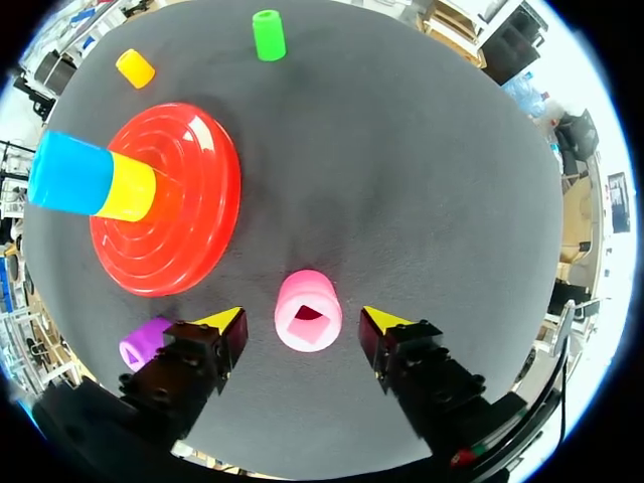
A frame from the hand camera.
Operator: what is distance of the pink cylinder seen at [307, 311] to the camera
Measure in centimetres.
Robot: approx. 10.5 cm
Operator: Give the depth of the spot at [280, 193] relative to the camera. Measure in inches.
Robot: approx. 6.1 in
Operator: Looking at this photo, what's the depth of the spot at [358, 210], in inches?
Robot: approx. 6.1 in
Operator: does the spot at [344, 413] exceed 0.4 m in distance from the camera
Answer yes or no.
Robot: no
